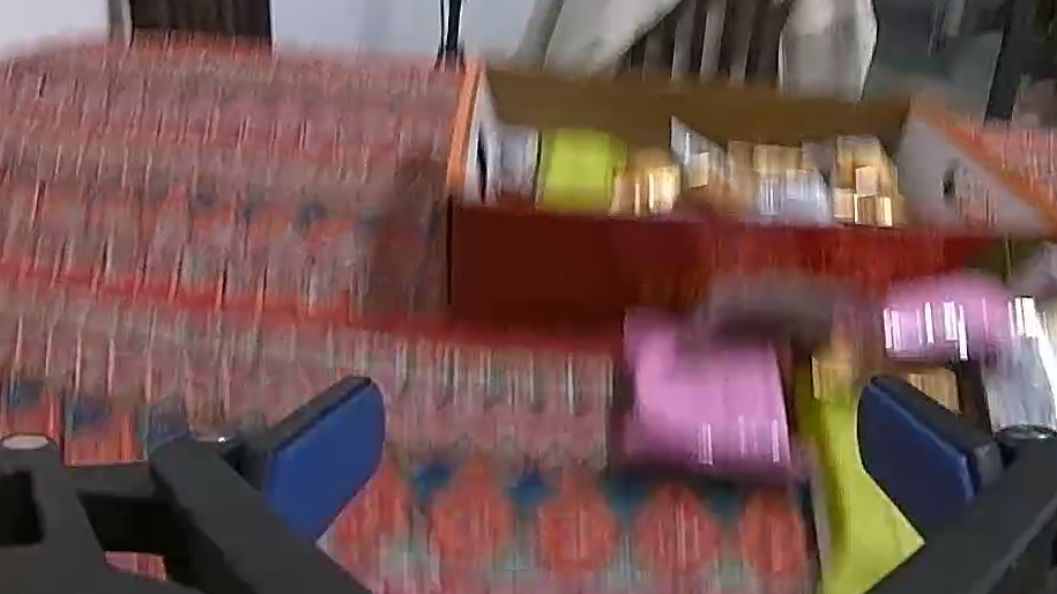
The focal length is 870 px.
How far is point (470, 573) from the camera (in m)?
0.255
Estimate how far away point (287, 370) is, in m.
0.340
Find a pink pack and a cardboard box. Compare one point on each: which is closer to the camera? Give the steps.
Pink pack: at (704, 399), depth ≈ 32.9 cm
Cardboard box: at (557, 269), depth ≈ 38.1 cm
Depths: 32.9 < 38.1
Closer to the camera: pink pack
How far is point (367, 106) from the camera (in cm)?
65.2
